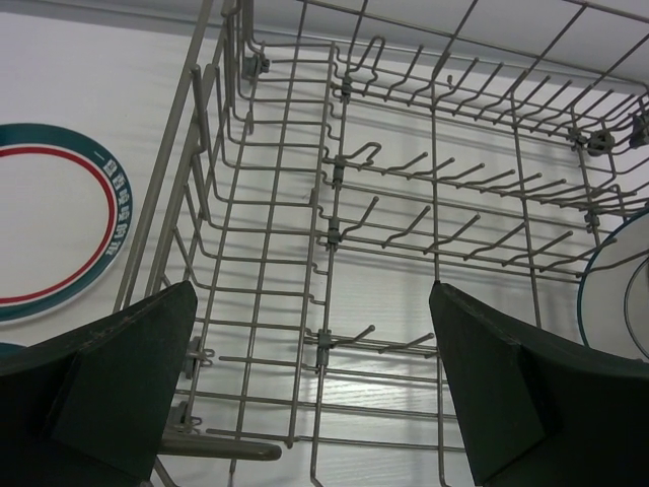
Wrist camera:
The z-distance from the camera to the spot at (168, 266) is 14.9 inches.
The camera sees the spot at (464, 197) at a depth of 18.6 inches.
When the spot at (298, 130) and the spot at (65, 238) are compared by camera distance, the farther is the spot at (298, 130).
The segment joining the spot at (30, 271) and the spot at (298, 130) has a length of 11.8 inches.
The extra depth of the spot at (541, 227) over the spot at (30, 271) is 5.0 inches.
The spot at (353, 57) is at a depth of 20.1 inches.
